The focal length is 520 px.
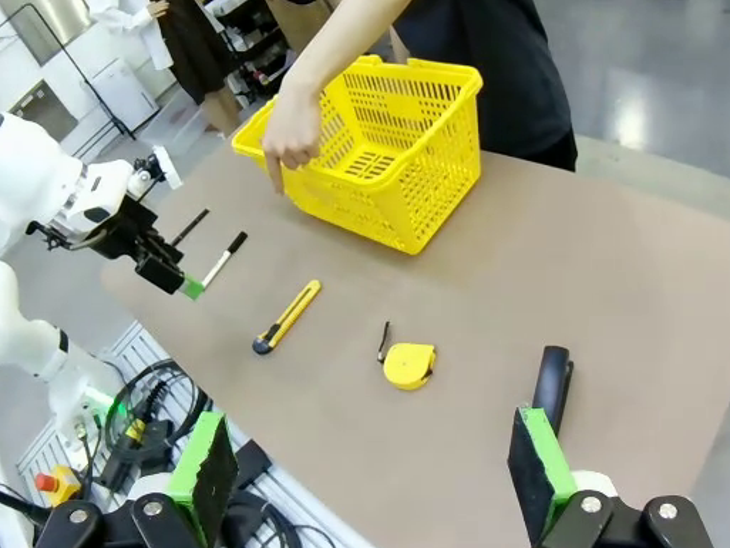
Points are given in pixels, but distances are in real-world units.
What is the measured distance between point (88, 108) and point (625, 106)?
410.3 centimetres

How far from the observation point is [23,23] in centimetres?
318.1

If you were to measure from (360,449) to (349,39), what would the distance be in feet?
1.683

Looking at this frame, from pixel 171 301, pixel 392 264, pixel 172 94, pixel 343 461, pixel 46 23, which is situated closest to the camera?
pixel 343 461

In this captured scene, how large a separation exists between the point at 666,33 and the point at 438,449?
280.9 centimetres

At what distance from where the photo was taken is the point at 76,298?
2785mm

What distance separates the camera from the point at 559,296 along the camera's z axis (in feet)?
2.082

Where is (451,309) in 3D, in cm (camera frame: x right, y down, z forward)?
(11.7, 4.8, 68.8)

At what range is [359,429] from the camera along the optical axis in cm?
63.1

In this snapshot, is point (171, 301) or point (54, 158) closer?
point (54, 158)

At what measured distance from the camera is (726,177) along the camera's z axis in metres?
1.663

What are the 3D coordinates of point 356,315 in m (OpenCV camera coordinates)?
(-0.012, 0.060, 0.745)

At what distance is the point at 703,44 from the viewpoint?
7.049 feet

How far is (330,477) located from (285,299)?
313 mm

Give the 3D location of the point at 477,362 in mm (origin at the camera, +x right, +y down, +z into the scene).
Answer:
(140, 110, 627)

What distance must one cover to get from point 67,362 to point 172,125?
310.4 cm

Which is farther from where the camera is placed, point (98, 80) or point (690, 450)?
point (98, 80)

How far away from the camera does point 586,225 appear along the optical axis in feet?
2.242

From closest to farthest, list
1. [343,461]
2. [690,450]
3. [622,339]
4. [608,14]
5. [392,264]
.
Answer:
1. [690,450]
2. [622,339]
3. [343,461]
4. [392,264]
5. [608,14]

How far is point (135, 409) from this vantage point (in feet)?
3.188

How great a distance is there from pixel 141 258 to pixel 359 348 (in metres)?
0.313

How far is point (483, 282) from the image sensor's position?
0.694 meters

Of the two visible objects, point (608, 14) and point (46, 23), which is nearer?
point (608, 14)
